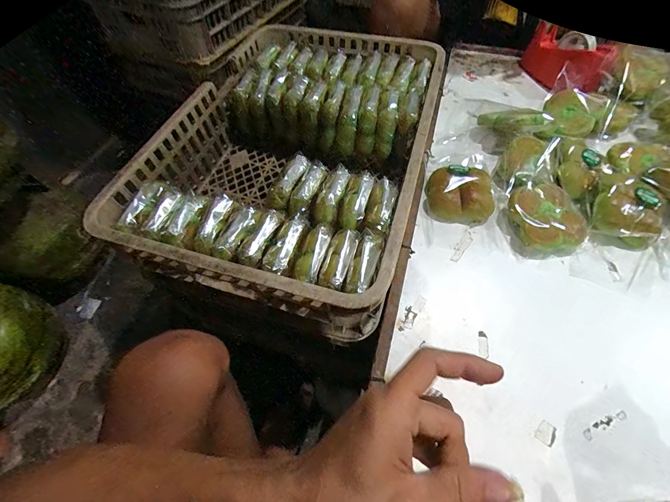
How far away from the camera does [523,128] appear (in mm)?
612

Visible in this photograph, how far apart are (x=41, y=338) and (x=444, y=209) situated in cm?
85.2

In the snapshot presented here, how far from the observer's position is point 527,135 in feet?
2.01

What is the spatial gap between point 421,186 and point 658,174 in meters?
0.39

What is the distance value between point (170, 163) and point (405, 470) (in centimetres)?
55.2

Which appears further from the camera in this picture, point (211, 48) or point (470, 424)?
point (211, 48)

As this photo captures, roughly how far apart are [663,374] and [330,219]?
490 mm

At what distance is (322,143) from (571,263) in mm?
481

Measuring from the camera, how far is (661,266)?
0.48m

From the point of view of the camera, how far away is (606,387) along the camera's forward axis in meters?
0.40

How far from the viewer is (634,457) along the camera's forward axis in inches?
14.42

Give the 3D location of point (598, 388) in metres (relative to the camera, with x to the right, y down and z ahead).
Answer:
(0.339, 0.177, 0.402)

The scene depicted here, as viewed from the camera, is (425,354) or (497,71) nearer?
(425,354)

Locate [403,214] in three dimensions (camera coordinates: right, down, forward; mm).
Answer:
(90, -47, 406)

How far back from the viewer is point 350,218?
0.44 meters

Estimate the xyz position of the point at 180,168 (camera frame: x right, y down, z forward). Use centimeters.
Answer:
(-27.5, -14.7, 55.7)

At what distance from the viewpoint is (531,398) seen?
1.305 feet

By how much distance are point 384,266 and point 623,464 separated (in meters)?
0.36

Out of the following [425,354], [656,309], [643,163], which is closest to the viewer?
[425,354]

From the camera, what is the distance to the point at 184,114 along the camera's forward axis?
53.0 cm

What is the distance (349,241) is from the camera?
418 millimetres

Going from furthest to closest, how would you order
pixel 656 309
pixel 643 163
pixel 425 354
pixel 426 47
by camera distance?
pixel 426 47 → pixel 643 163 → pixel 656 309 → pixel 425 354

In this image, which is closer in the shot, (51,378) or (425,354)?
(425,354)
